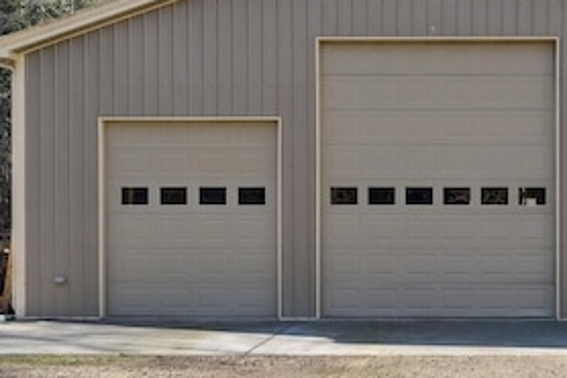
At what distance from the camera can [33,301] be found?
36.7ft

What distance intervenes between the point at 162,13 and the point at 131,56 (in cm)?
65

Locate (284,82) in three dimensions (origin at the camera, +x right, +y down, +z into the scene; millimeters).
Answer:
(29, -1305, 10656)

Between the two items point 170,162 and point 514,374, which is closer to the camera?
point 514,374

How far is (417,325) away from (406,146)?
2.21 meters

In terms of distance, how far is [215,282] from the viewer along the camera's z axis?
429 inches

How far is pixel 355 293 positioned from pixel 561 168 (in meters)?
2.94

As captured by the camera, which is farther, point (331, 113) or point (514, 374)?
point (331, 113)

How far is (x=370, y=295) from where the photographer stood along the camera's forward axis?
10.6 meters

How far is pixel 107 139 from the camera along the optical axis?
11.1 m

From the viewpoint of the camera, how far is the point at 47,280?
1114 centimetres

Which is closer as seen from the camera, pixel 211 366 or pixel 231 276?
pixel 211 366

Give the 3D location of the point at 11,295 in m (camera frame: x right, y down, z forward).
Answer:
(-3.38, 1.33, 11.43)

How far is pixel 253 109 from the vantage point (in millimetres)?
10703

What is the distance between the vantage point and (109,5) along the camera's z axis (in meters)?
10.8

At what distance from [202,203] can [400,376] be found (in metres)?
4.45

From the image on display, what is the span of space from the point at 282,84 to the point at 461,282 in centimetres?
328

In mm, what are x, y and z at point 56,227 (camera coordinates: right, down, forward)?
(-2755, 473, 11076)

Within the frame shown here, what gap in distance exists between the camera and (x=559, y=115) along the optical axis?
10.1m

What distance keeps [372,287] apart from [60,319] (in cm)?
386

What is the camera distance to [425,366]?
25.2 feet
